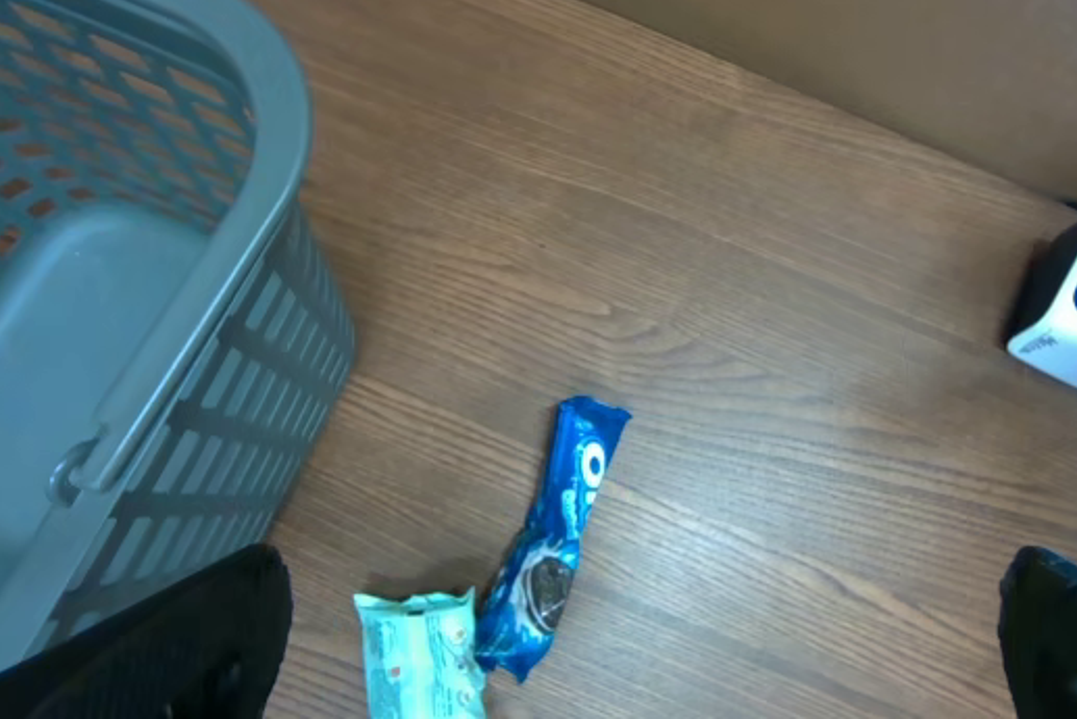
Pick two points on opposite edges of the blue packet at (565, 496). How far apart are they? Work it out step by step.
Actual size ≈ 17.8 cm
Opposite edges: (502, 665), (600, 403)
Apparent size = √((600 − 502)² + (665 − 403)²) = 280 px
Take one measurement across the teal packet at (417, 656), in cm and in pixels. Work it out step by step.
Actual size ≈ 6.6 cm
Opposite edges: (365, 658), (471, 654)
Apparent size = √((471 − 365)² + (658 − 654)²) = 106 px
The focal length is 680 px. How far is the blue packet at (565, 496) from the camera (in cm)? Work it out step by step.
Distance from the camera = focal length × actual size ÷ apparent size = 680 × 17.8 ÷ 280 = 43.2 cm
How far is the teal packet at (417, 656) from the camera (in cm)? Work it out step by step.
Distance from the camera = focal length × actual size ÷ apparent size = 680 × 6.6 ÷ 106 = 42.3 cm
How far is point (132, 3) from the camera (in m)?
0.249
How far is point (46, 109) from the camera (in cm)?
36.6
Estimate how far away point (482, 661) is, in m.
0.421
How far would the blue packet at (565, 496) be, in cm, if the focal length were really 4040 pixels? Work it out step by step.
Distance from the camera = focal length × actual size ÷ apparent size = 4040 × 17.8 ÷ 280 = 256.8 cm
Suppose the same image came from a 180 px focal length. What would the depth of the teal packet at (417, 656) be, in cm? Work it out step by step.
Distance from the camera = focal length × actual size ÷ apparent size = 180 × 6.6 ÷ 106 = 11.2 cm
